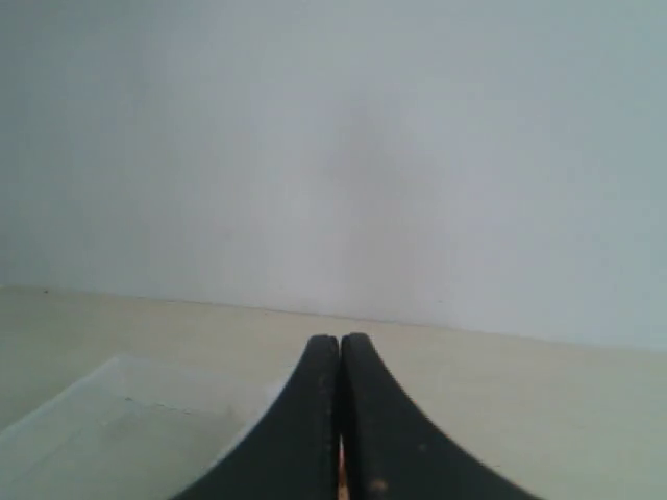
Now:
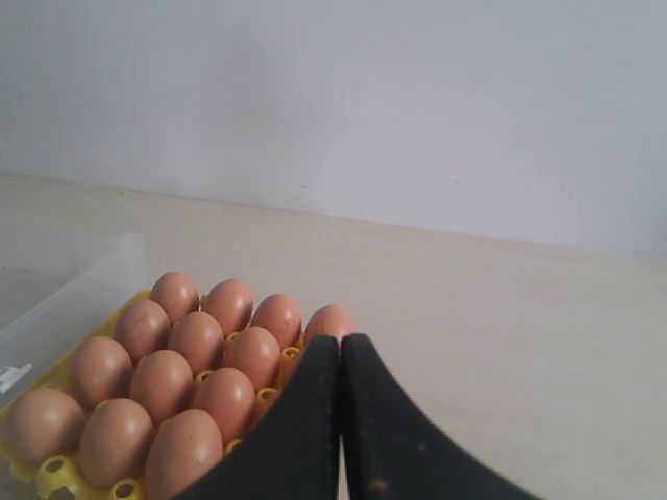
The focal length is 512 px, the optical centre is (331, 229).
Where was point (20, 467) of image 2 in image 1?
out of view
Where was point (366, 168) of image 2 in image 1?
[510, 273]
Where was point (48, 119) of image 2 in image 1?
[204, 248]
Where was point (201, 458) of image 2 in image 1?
out of view
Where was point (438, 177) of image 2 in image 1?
[596, 279]
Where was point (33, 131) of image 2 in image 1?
[192, 259]
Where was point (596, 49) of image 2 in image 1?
out of view
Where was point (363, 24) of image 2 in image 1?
[494, 135]
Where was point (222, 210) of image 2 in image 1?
[363, 322]
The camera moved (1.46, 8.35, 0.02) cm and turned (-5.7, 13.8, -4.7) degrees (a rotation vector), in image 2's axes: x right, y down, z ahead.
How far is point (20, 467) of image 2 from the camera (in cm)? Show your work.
In image 1: out of view, so can't triangulate
Depth ≈ 31.3 cm
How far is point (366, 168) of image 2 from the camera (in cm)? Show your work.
In image 1: (510, 273)
Lens distortion: small
Without the rotation = (510, 273) rotated by (5.7, -13.8, 4.7) degrees = (378, 230)
Parallax in y = 230 - 168 = 62 px
Pixels from centre = 230 - 229 = 1 px
Depth = (focal length × move down - pixels from centre × move ahead) / parallax = (512 × 8.35 - 1 × 0.02) / 62 = (4275.2 - 0.02) / 62 = 4275.18 / 62 = 69.0 cm
